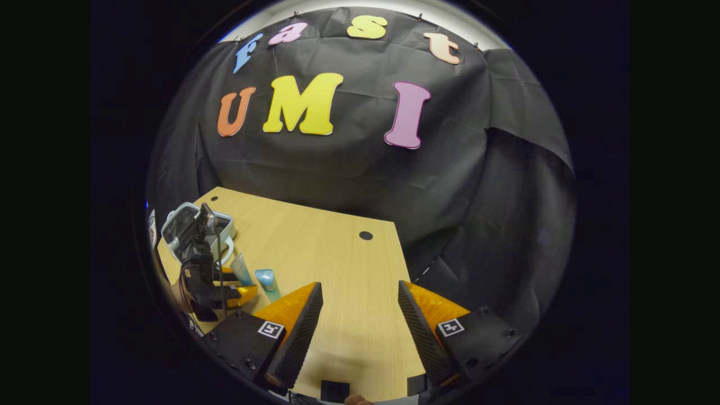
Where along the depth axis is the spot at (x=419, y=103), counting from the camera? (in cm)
58.7 cm.
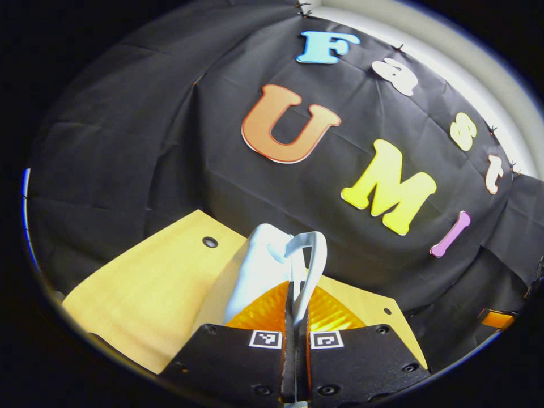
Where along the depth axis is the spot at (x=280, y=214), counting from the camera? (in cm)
67.7 cm.
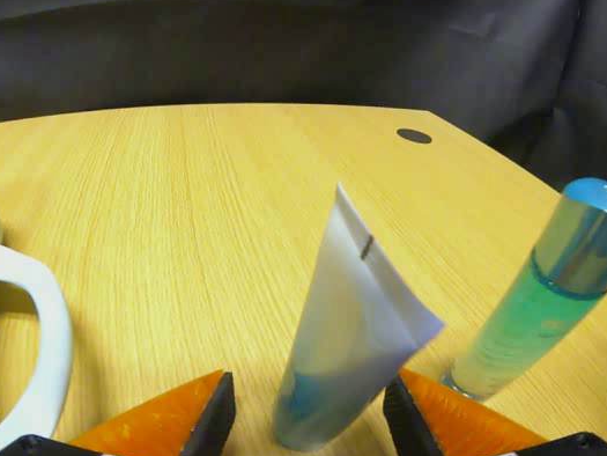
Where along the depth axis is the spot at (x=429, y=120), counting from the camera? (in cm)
61.2 cm.
